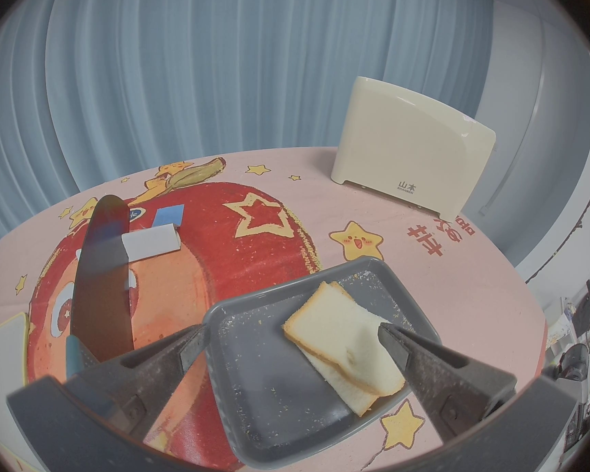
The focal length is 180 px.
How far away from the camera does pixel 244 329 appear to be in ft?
0.357

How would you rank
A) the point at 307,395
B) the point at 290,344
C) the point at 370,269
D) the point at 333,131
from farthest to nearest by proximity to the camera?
the point at 333,131 → the point at 370,269 → the point at 290,344 → the point at 307,395

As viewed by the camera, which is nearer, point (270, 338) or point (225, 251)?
point (270, 338)

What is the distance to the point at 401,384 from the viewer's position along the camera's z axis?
0.074 m

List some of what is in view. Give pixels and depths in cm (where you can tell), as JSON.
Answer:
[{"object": "grey tray", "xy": [261, 389], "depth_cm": 8.3}, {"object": "bread", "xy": [342, 338], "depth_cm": 10.3}, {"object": "knife", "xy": [102, 279]}]

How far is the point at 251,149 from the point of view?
2.723ft

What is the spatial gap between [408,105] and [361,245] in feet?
0.617

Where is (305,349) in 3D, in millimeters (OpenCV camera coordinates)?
(7, 68, 96)

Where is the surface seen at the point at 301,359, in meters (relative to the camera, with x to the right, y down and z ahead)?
(0.004, 0.078, 0.098)

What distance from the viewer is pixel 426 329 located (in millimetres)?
114

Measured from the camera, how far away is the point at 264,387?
0.084 meters

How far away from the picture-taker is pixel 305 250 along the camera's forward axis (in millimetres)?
174

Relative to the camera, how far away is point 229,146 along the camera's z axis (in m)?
0.769

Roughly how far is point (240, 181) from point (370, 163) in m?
0.196

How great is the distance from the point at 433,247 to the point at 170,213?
0.340 metres

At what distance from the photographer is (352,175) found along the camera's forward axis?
0.262 m

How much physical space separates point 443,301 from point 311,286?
0.141 meters

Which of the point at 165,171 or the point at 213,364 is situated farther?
the point at 165,171
